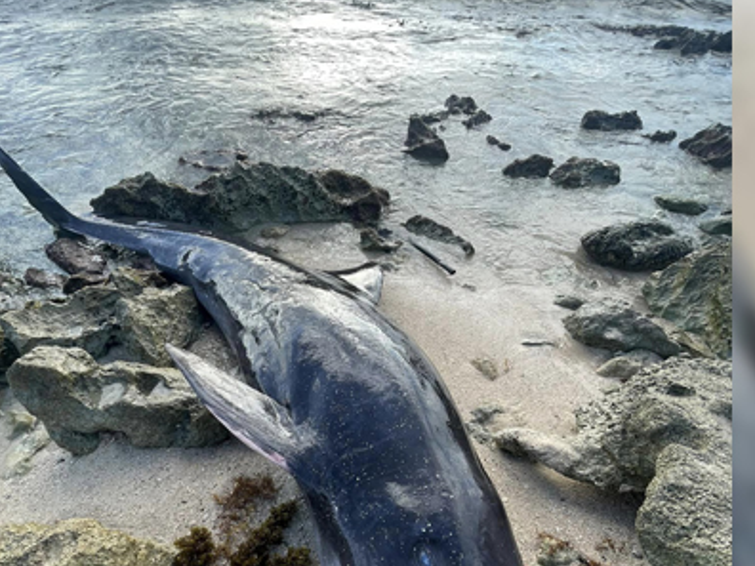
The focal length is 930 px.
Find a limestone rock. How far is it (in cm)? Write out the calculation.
Position in the image: (111, 401)
Edges: (10, 380), (224, 427)
Apparent size = sqrt((224 - 10)^2 + (427 - 380)^2) = 219 px
Actual size: about 63.1 cm
Distance = focal length * actual size / apparent size = 930 * 63.1 / 219 = 268.0 cm
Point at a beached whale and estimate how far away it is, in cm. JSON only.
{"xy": [380, 513], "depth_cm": 200.0}
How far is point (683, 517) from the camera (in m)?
2.044
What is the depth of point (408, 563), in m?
1.924
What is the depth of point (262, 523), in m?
2.406
